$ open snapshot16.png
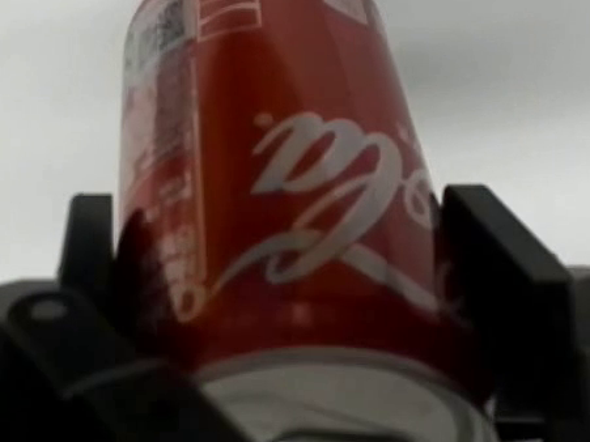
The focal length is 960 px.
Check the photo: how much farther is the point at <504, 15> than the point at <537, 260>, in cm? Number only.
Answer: 9.8
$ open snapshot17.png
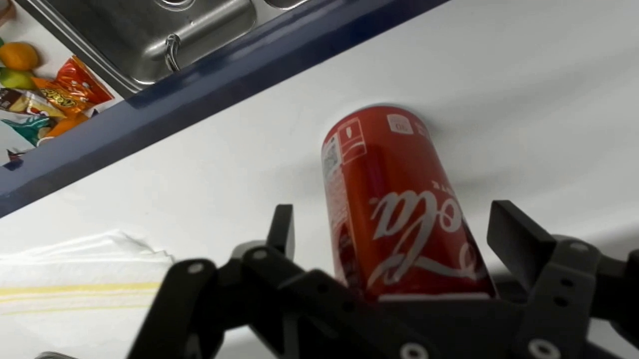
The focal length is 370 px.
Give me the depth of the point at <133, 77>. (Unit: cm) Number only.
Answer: 89.2
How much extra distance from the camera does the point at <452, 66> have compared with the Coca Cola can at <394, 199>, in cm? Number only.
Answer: 2.2
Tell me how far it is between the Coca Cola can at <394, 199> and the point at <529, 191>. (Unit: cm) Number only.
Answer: 13.0
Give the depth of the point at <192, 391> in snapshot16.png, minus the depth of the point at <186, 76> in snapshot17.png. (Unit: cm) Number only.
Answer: -11.7
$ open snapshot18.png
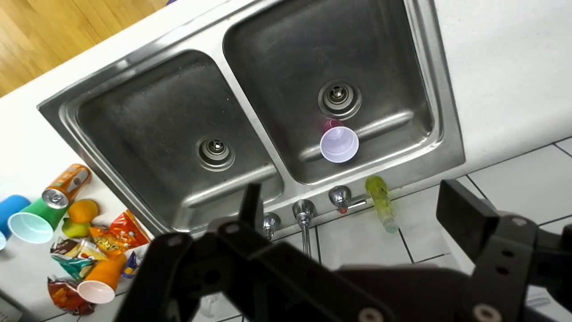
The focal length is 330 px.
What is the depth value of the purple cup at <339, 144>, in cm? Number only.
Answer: 80.0
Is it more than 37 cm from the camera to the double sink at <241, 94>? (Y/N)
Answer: Y
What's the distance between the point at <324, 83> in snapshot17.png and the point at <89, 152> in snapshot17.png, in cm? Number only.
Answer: 14.6
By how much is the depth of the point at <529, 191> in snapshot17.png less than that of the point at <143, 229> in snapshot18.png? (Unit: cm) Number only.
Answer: 67.1
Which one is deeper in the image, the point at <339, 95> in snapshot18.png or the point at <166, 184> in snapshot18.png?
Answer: point at <166, 184> in snapshot18.png
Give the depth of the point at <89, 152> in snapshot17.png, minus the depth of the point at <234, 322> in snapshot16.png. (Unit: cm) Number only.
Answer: 8.5
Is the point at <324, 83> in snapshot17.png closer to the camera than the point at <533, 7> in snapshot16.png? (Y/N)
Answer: Y
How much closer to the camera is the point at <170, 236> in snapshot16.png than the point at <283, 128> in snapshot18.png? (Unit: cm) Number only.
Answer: 72.1
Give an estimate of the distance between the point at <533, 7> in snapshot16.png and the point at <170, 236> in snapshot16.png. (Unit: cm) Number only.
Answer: 13.7
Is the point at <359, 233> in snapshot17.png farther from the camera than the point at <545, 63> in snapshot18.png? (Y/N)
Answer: N
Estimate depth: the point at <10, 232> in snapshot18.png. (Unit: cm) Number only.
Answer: 80.7
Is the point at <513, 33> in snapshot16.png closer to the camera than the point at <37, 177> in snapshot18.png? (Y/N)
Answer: Y
